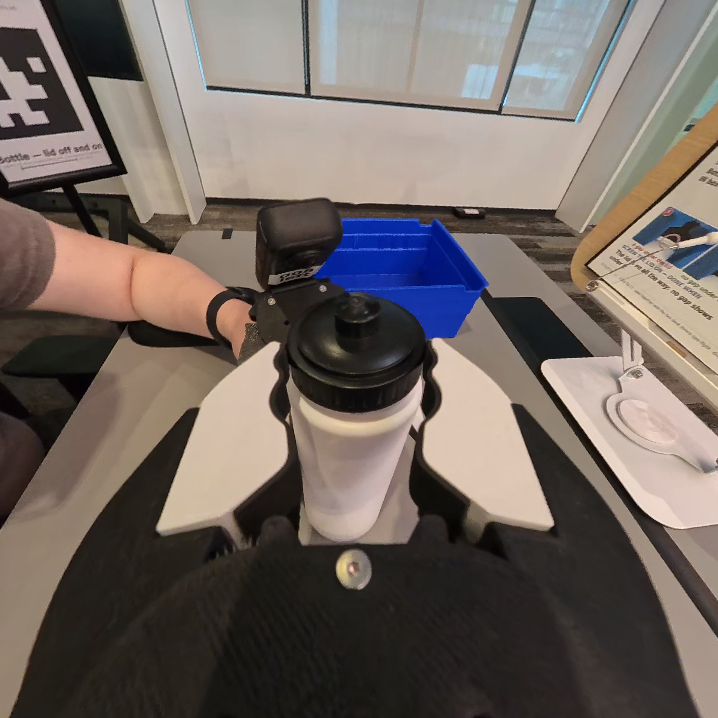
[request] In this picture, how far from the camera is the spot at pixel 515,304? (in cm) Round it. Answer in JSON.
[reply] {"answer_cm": 55}
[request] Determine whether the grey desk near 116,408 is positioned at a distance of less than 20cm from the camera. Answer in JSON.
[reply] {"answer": false}
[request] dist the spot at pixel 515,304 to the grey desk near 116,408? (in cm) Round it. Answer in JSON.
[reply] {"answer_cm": 62}
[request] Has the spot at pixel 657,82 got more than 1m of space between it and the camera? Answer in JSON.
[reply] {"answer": true}
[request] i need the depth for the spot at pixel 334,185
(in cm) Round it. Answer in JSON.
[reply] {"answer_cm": 263}
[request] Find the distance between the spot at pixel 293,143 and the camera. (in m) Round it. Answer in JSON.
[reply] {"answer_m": 2.38}
